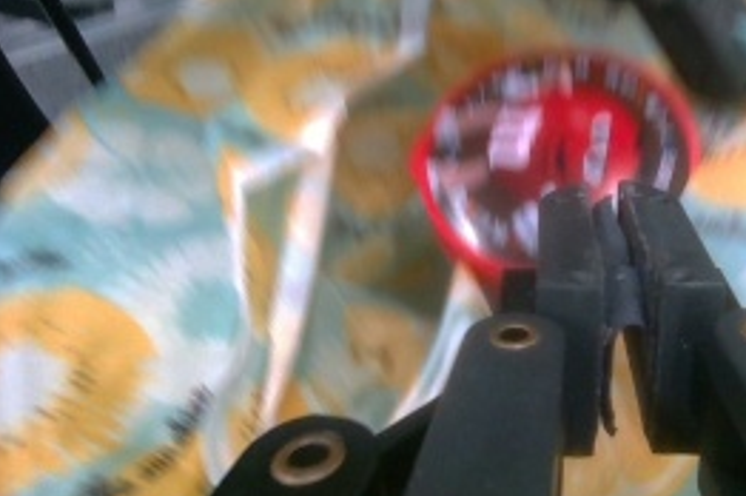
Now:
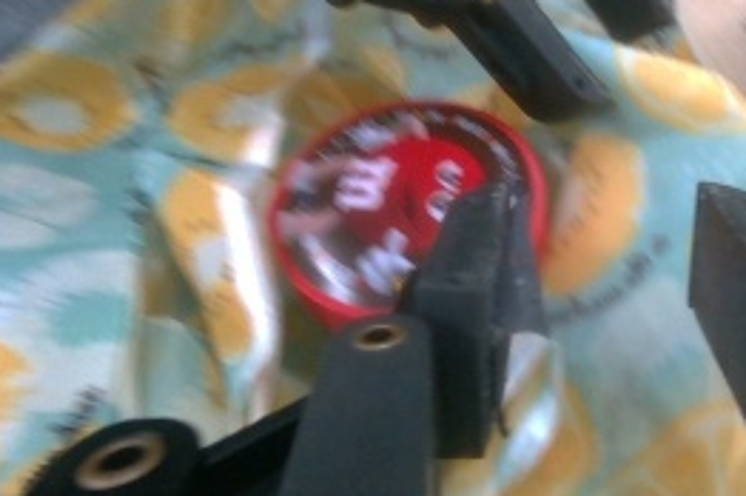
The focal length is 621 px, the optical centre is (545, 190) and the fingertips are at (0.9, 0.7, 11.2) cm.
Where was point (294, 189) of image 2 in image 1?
[439, 141]
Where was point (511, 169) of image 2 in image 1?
[666, 124]
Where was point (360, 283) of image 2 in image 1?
[512, 241]
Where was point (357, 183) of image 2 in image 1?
[506, 136]
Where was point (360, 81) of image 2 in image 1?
[494, 23]
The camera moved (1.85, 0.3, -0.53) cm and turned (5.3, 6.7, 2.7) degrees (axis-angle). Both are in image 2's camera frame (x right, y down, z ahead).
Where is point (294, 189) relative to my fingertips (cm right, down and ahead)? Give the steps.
Same point in image 1: (439, 141)
Lens distortion: small
With the camera's turn undone = (439, 141) rotated by (-5.3, -6.7, -2.7) degrees = (362, 205)
Shift in x = 362 - 294 = 68 px
Pixels from centre = 362 - 545 = -183 px
Depth = (focal length * move right - pixels from centre * move ahead) / shift = (621 * 1.85 - (-183) * (-0.53)) / 68 = (1148.85 - 96.99) / 68 = 1051.86 / 68 = 15.5 cm
Right of the camera = (x - centre x) * depth / focal length = (294 - 545) * 15.5 / 621 = -6.3 cm
Down from the camera = (y - centre y) * depth / focal length = (189 - 190) * 15.5 / 621 = 0.0 cm
Offset = (right, down, depth) - fingertips = (-6.3, 0.0, 15.5) - (0.9, 0.7, 11.2) = (-7.2, -0.7, 4.3) cm
Between the fingers? no
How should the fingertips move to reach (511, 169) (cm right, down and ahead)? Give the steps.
Same point in image 1: (666, 124)
Lens distortion: small
With the camera's turn undone = (666, 124) rotated by (-5.3, -6.7, -2.7) degrees = (590, 178)
Shift in x = 590 - 511 = 79 px
Pixels from centre = 590 - 545 = 45 px
Depth = (focal length * move right - pixels from centre * move ahead) / shift = (621 * 1.85 - 45 * (-0.53)) / 79 = (1148.85 - (-23.85)) / 79 = 1172.7 / 79 = 14.8 cm
Right of the camera = (x - centre x) * depth / focal length = (511 - 545) * 14.8 / 621 = -0.8 cm
Down from the camera = (y - centre y) * depth / focal length = (169 - 190) * 14.8 / 621 = -0.5 cm
Offset = (right, down, depth) - fingertips = (-0.8, -0.5, 14.8) - (0.9, 0.7, 11.2) = (-1.7, -1.2, 3.6) cm
Between the fingers? no
